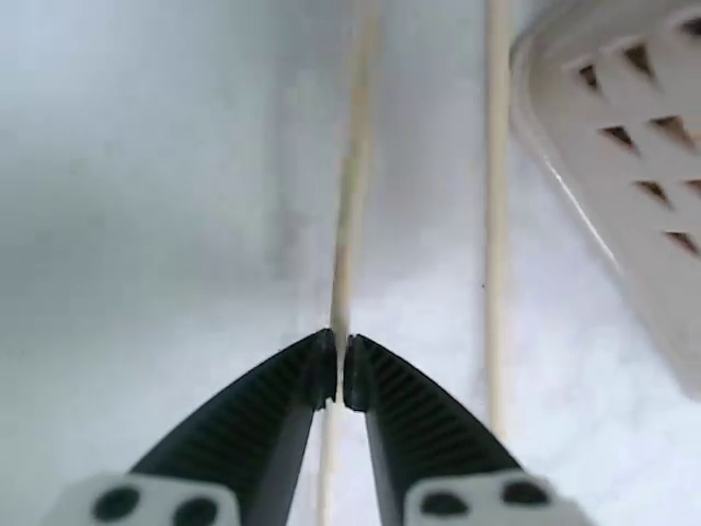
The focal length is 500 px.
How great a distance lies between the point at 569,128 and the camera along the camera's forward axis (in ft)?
0.49

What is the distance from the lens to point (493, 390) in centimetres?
17.5

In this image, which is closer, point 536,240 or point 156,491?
point 156,491

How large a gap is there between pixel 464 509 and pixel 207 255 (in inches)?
4.13

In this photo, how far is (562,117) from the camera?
0.488 feet

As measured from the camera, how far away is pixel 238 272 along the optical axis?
0.504 ft

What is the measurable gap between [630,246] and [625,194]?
2.5 centimetres

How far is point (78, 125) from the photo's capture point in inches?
5.49

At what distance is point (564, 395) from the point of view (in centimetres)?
18.0

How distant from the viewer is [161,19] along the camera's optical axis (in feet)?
0.46

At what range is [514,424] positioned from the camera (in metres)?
0.18

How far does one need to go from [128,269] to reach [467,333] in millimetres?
111

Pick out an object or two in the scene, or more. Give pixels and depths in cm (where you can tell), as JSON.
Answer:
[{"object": "basket wall", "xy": [624, 164]}, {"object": "single wooden chopstick", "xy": [352, 218], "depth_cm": 15.7}]

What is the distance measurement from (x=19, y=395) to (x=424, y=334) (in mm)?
126

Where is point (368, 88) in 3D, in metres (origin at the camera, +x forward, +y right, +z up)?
(0.152, 0.007, 0.051)

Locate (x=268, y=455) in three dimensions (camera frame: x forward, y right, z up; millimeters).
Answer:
(87, -13, -35)
